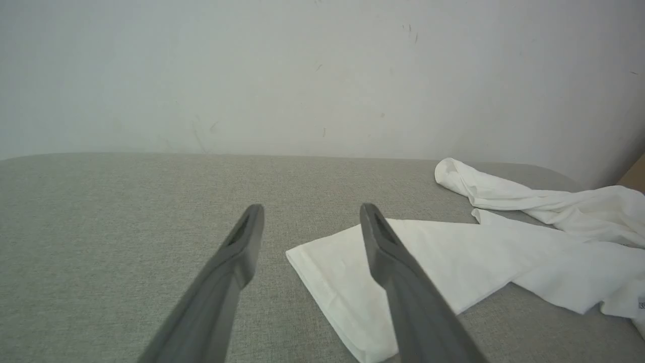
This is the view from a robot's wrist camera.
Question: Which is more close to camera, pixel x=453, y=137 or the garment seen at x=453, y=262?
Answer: the garment seen at x=453, y=262

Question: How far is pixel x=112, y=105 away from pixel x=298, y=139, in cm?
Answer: about 35.2 centimeters

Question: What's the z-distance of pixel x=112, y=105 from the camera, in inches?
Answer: about 17.5 inches

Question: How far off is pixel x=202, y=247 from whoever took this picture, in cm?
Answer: about 21.8 centimeters

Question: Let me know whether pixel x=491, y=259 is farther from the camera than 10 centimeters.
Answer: yes

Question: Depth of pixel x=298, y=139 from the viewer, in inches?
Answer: about 21.6 inches

